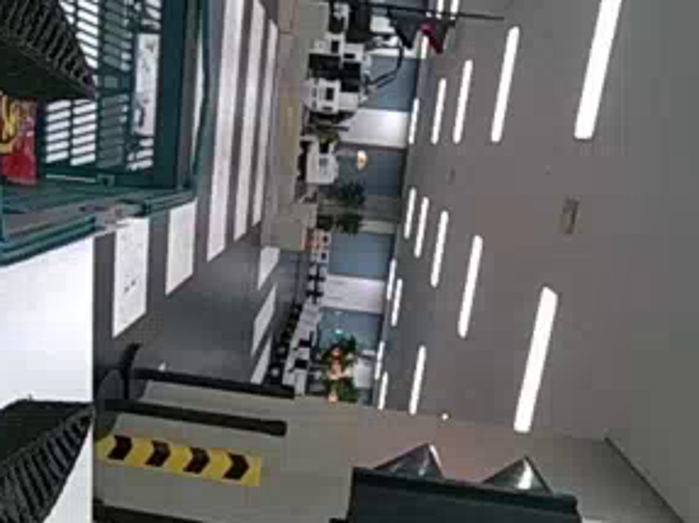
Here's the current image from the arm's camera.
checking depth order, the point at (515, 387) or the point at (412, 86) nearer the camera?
The point at (515, 387) is the nearer one.

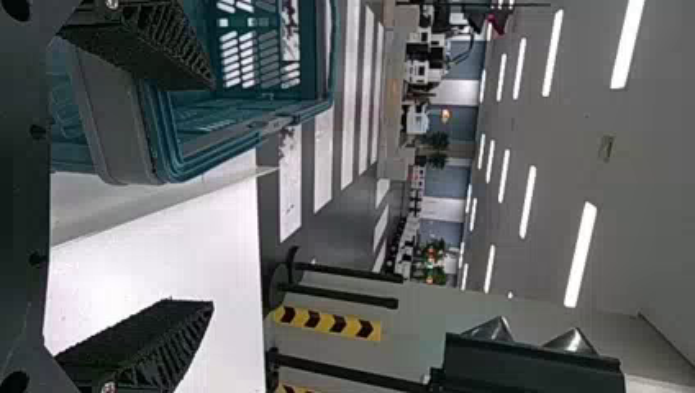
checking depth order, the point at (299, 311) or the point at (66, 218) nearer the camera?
The point at (66, 218) is the nearer one.

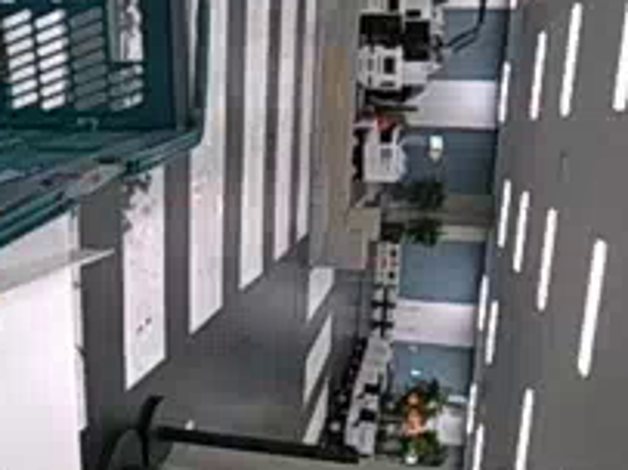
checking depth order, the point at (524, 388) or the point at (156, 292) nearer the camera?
The point at (156, 292) is the nearer one.

